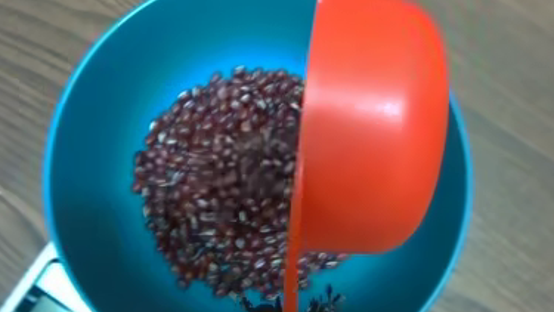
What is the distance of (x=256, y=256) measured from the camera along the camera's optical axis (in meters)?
0.23

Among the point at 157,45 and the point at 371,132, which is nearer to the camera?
the point at 371,132

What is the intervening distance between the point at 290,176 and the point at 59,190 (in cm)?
10.4

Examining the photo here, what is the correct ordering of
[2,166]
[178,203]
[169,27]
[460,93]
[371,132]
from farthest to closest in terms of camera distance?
1. [460,93]
2. [2,166]
3. [178,203]
4. [169,27]
5. [371,132]

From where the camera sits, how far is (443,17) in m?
0.32

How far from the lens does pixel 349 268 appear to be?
23.9 centimetres

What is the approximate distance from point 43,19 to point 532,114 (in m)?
0.32

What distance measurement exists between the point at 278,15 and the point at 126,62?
72mm

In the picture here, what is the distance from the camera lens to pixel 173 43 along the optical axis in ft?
0.73

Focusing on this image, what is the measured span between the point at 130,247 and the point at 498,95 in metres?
0.25

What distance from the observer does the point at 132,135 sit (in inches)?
9.29

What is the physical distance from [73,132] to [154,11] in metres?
0.06

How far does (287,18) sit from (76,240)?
0.13 metres

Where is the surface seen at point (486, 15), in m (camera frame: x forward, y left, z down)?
(0.323, -0.146, -0.097)

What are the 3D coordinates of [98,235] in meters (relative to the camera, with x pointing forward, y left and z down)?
(0.206, 0.075, 0.034)

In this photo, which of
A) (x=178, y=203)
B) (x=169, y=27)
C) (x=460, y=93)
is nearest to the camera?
(x=169, y=27)

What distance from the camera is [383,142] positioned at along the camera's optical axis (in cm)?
9.7

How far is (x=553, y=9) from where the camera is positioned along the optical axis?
0.33 metres

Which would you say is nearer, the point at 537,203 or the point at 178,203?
the point at 178,203

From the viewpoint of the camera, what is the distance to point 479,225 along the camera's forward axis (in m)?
0.29

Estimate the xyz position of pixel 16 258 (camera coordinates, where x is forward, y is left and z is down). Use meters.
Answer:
(0.272, 0.143, 0.056)

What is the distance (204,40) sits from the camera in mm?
233

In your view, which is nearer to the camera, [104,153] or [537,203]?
[104,153]
